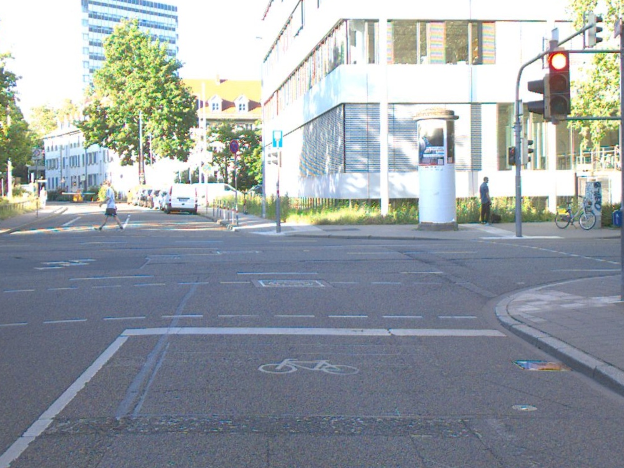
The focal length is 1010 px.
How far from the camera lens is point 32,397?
788 cm

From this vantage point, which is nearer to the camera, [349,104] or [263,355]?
[263,355]

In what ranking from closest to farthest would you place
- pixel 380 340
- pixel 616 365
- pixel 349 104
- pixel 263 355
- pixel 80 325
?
pixel 616 365, pixel 263 355, pixel 380 340, pixel 80 325, pixel 349 104

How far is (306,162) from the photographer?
6185 cm

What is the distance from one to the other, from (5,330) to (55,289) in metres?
4.70

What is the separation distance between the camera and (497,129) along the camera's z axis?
185ft

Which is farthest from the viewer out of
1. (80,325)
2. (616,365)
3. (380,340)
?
(80,325)

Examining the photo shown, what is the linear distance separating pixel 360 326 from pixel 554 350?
235cm

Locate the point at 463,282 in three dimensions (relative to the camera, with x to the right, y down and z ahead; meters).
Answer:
(2.55, 0.78, 16.95)

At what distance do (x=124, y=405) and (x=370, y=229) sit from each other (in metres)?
29.5

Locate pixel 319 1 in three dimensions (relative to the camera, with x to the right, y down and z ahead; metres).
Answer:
(0.40, -12.24, 55.23)

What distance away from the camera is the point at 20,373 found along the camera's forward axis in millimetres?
8950

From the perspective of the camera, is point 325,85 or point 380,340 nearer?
point 380,340

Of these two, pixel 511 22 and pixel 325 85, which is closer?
pixel 511 22

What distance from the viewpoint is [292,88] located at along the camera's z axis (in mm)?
71168

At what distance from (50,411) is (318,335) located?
413cm

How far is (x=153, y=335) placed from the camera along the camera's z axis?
11023 mm

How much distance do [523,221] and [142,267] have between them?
74.3 feet

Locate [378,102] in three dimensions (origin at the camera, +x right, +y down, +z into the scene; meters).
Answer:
(3.13, -5.89, 47.04)

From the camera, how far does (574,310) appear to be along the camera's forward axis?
1278cm

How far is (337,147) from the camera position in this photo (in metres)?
49.4

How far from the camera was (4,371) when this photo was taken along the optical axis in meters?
9.15

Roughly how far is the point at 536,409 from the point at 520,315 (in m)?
5.40
